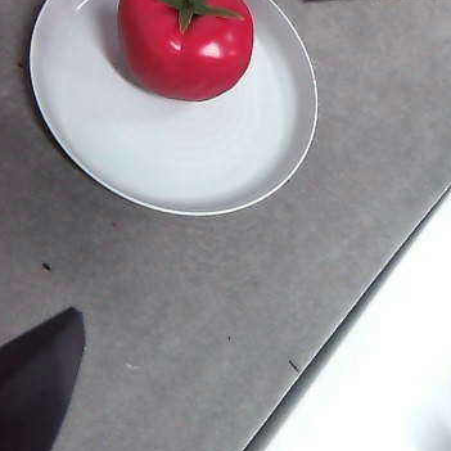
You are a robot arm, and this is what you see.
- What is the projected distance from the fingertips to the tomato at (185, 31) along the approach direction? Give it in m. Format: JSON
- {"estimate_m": 0.244}
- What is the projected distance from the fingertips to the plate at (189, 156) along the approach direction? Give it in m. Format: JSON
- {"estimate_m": 0.255}
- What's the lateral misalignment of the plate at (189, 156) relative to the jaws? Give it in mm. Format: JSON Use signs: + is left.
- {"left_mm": 65}
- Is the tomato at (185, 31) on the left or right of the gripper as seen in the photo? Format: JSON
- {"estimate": "left"}
